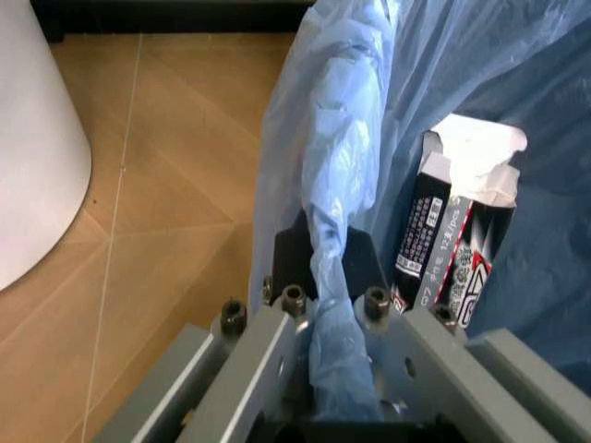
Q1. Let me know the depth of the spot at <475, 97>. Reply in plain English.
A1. 179 mm from the camera.

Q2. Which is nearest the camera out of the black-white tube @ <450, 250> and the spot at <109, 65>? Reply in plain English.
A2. the black-white tube @ <450, 250>

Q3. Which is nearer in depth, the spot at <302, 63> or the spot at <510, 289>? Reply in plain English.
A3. The spot at <302, 63> is nearer.

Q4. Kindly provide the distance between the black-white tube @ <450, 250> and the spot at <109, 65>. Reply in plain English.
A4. Somewhere around 742 mm.

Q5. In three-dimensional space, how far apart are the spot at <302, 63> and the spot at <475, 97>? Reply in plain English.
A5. I'd say 124 mm.

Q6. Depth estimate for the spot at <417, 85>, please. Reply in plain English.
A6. Around 172 mm.

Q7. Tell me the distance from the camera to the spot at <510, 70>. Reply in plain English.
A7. Roughly 166 mm from the viewpoint.

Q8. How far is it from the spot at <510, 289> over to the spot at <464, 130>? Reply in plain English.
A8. Estimated: 94 mm.

